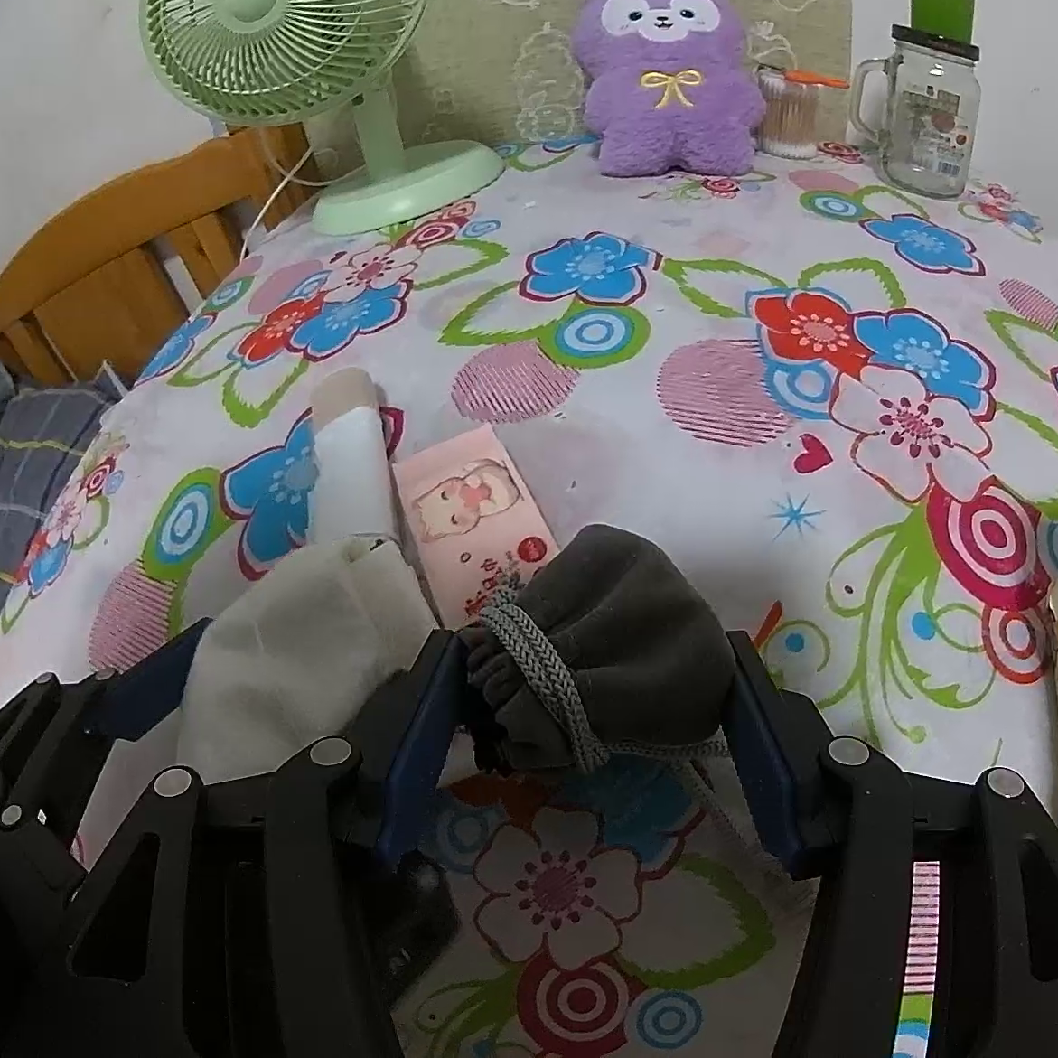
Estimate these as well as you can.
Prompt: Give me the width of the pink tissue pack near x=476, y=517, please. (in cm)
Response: ~4.0 cm.

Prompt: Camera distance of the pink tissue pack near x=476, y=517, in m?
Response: ~0.171 m.

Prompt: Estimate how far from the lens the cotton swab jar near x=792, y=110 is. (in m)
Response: ~0.352 m.

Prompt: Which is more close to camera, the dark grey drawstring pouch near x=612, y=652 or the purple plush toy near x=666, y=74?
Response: The dark grey drawstring pouch.

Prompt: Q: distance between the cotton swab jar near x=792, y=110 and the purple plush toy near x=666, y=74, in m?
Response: ~0.121 m.

